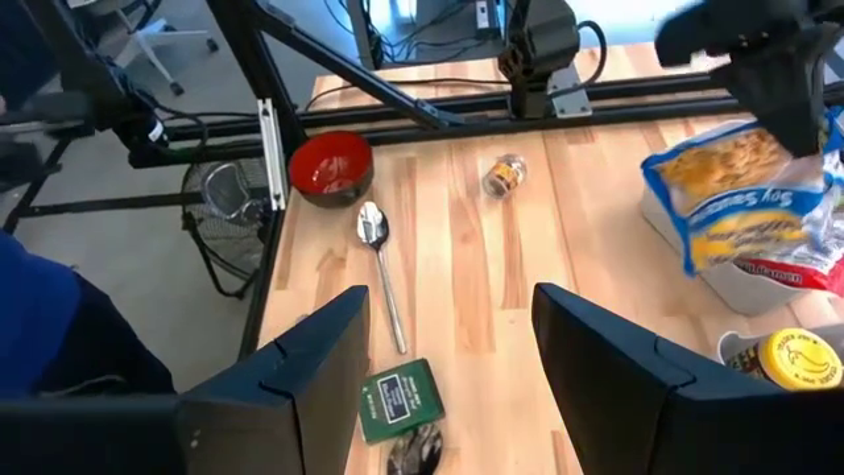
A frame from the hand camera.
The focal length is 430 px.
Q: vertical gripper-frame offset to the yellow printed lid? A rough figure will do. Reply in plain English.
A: In the gripper's frame, the yellow printed lid sits relative to its pointing line, up or down, at 144 millimeters down.
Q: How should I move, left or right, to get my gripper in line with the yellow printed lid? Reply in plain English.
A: The side of the gripper that the yellow printed lid is on is the right.
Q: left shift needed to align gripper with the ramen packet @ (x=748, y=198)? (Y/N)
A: N.
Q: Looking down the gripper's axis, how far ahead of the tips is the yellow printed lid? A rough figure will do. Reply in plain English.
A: Only counting the approach direction, the yellow printed lid is forward of the fingertip plane by 172 millimeters.
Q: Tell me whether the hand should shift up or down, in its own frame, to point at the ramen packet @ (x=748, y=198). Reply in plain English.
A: For pointing at the ramen packet @ (x=748, y=198), the required vertical shift in the gripper's own frame is down.
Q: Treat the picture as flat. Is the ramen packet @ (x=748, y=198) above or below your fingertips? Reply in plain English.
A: In the picture, the ramen packet @ (x=748, y=198) is above the fingertips.
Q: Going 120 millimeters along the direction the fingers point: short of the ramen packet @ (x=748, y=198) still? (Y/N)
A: Y.
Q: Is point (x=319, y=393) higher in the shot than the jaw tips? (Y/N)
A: N.
